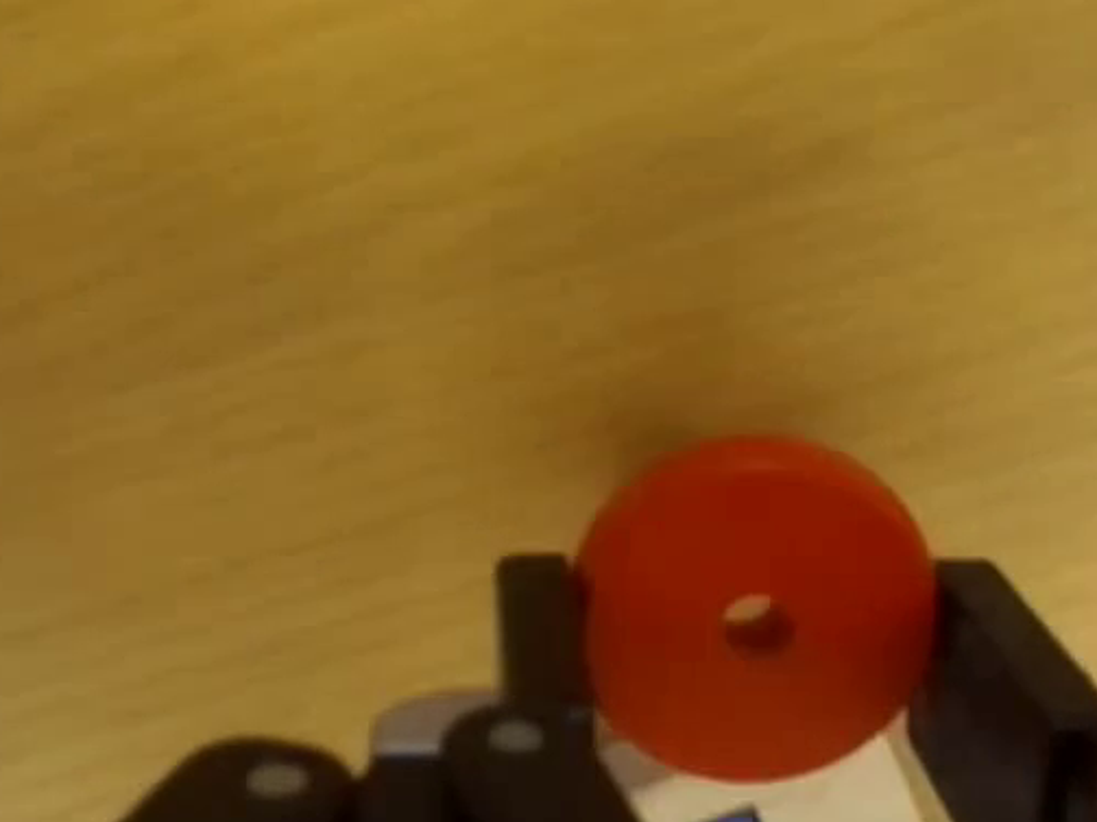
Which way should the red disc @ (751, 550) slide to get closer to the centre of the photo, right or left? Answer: Left
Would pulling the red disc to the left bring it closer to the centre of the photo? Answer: Yes
